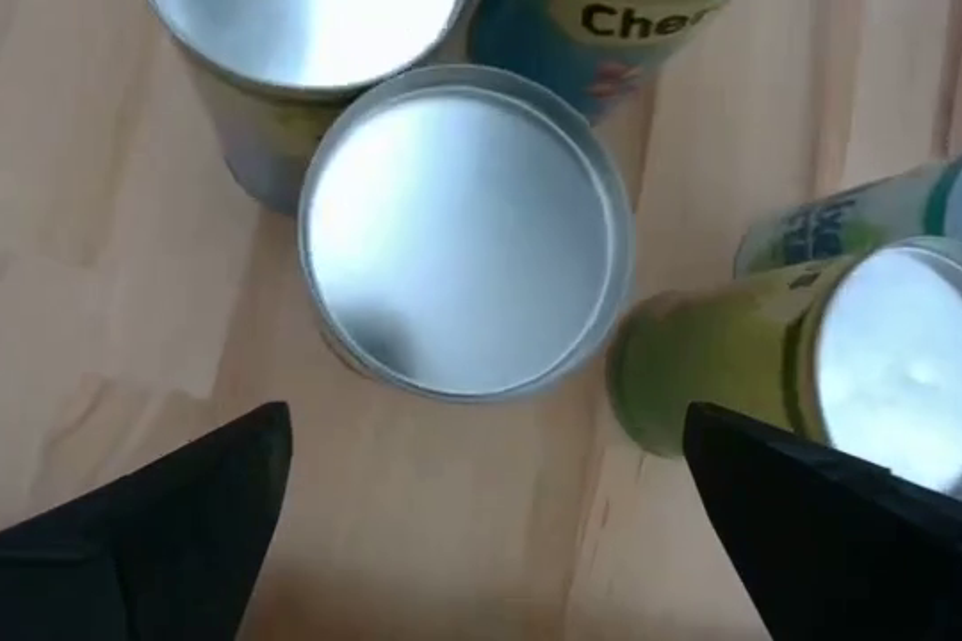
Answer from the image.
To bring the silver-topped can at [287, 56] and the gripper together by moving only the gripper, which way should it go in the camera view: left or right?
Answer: left
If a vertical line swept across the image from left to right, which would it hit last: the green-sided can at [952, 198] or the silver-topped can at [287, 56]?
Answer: the green-sided can
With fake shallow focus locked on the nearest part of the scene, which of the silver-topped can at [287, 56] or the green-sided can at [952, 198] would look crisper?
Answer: the silver-topped can
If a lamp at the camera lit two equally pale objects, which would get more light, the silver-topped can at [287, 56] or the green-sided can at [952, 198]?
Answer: the silver-topped can
